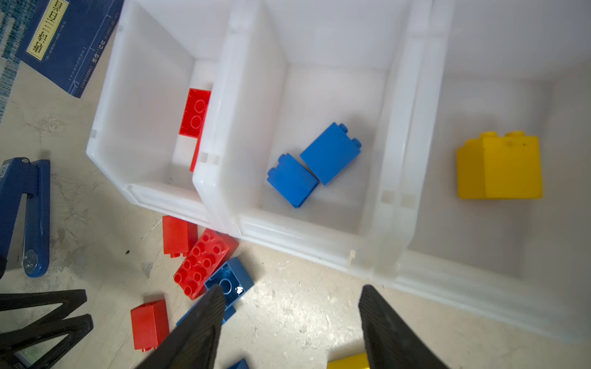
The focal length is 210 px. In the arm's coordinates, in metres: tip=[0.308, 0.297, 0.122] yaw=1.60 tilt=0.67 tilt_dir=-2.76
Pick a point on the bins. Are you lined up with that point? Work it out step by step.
Bins: at (319, 243)
Spot straight below the gripper: (314, 264)
Offset right in the picture ~ 0.006 m
Offset up in the picture ~ 0.016 m
Picture right, in the arm's axes = (cos(yaw), sin(yaw)) = (cos(1.60), sin(1.60)) = (-0.029, 1.000)
Picture up, in the arm's axes = (-sin(yaw), cos(yaw)) = (-1.000, -0.029)
Move = offset right * picture right + offset up * picture up = 0.006 * (-0.029, 1.000) + 0.016 * (-1.000, -0.029) = (-0.016, 0.006) m
New position = tip + move = (0.308, 0.297) + (-0.016, 0.006) = (0.292, 0.303) m
Length of the move = sqrt((-0.016)**2 + 0.006**2) = 0.017 m
Lined up (within 0.02 m)? 0.017 < 0.02, so yes
